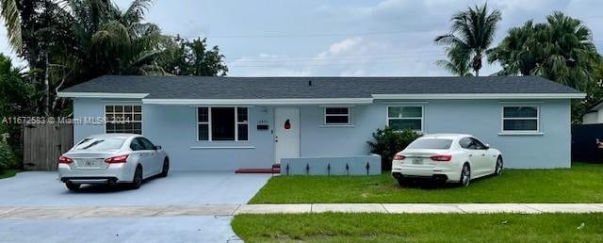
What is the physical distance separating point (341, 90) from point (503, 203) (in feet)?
27.5

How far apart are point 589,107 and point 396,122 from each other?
837 inches

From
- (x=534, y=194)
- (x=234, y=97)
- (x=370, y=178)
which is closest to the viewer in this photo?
(x=534, y=194)

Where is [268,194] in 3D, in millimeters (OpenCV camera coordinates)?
(-767, 1675, 11070)

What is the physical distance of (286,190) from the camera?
11602 millimetres

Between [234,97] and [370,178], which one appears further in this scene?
[234,97]

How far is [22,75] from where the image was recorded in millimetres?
19578

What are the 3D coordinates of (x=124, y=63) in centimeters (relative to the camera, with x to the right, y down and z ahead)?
(-866, -284, 2366)

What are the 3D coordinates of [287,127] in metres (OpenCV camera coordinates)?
(-0.49, 0.22, 17.16)

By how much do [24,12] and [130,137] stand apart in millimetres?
11446

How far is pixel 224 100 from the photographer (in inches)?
638

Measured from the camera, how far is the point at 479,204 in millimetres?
9680

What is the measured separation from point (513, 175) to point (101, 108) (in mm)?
13774

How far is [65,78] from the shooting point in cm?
2269

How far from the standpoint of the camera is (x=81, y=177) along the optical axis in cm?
1162

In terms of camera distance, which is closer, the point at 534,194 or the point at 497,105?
the point at 534,194

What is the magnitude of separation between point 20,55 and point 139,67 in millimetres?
6685

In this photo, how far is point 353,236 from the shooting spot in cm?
705

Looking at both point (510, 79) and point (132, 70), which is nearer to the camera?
point (510, 79)

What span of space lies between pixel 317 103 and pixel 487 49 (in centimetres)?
2137

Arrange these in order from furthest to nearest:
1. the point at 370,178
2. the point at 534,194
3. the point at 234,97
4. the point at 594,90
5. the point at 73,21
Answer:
the point at 594,90 > the point at 73,21 > the point at 234,97 > the point at 370,178 > the point at 534,194

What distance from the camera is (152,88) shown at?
17.6 metres

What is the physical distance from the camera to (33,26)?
20.6 meters
